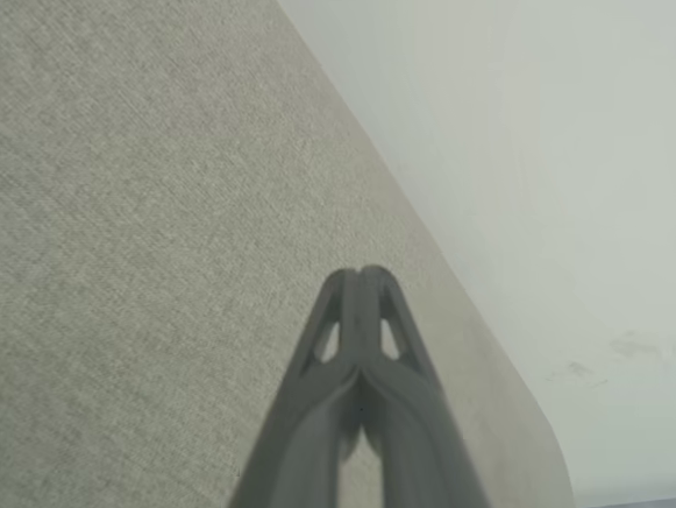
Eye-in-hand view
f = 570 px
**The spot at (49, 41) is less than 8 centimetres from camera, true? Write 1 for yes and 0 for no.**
0

